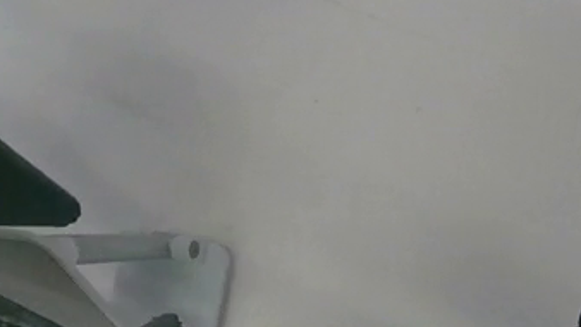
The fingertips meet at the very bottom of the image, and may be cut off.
Looking at the gripper, is the white folding stand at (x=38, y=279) off to its left or its right?
1) left
2) right
1

Project the fingertip-to-white folding stand vector onto the approach axis: how long is it?
1) 2.5 cm
2) 16.0 cm
3) 8.6 cm
4) 4.6 cm
3

